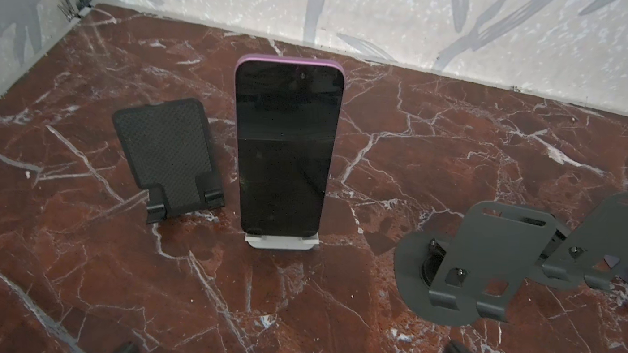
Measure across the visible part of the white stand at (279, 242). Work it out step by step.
Actual size: about 6.5 cm
Opposite edges: (247, 242), (318, 242)
Size in pixels = 318 - 247 = 71 px
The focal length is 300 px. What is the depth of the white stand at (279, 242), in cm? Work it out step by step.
Distance = focal length * actual size / size in pixels = 300 * 6.5 / 71 = 27.5 cm
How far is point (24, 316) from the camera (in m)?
0.24
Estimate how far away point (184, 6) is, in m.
0.48
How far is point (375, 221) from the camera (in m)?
0.31
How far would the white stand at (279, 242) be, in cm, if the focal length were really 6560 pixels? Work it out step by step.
Distance = focal length * actual size / size in pixels = 6560 * 6.5 / 71 = 600.6 cm
